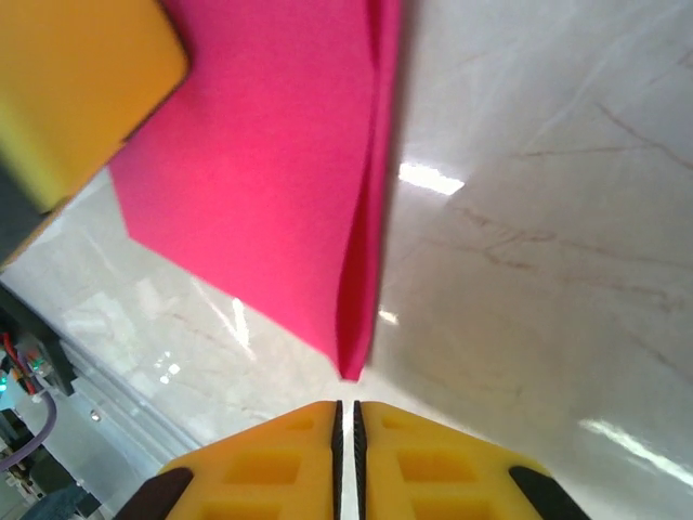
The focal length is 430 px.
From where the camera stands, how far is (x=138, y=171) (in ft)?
0.388

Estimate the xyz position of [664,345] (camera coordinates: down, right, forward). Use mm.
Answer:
(12, 46, 60)

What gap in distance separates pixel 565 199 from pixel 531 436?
1.96 inches

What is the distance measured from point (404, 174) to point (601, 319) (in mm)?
37

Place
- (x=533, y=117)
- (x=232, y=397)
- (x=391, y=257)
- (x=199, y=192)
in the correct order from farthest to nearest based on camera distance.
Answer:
(x=232, y=397), (x=199, y=192), (x=391, y=257), (x=533, y=117)

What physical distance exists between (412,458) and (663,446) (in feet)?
0.131

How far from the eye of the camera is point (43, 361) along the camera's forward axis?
0.303 m

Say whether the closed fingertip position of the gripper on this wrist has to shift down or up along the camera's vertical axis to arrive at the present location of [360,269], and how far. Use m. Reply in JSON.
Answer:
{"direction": "up", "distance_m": 0.034}

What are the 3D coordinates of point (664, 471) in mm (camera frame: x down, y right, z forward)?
(35, 53, 70)

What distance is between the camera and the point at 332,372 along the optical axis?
0.112 m

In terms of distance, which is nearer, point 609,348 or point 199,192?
point 609,348

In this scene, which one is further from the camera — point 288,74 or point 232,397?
point 232,397

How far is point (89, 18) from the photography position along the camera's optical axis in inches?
2.62

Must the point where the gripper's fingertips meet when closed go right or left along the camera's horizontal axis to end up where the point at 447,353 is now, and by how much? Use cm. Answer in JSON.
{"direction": "right", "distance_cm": 2.0}

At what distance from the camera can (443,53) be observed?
0.189 feet

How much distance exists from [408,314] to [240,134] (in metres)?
0.050

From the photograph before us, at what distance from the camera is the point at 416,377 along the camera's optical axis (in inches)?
3.69

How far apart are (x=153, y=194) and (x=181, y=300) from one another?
0.132ft

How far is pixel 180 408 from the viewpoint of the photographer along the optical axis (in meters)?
0.204

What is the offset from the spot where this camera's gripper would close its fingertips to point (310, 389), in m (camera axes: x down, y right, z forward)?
(0.002, -0.011, 0.030)

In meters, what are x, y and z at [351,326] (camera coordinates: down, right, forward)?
(0.015, 0.002, 0.096)

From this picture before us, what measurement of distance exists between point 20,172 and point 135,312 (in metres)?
0.125

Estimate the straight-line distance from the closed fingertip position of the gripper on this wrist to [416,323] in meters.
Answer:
0.027

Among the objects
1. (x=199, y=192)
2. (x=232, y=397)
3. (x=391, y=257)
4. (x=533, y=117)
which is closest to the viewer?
(x=533, y=117)

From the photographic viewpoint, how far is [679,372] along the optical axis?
0.198 ft

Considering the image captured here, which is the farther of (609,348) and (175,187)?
(175,187)

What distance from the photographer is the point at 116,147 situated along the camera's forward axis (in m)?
0.073
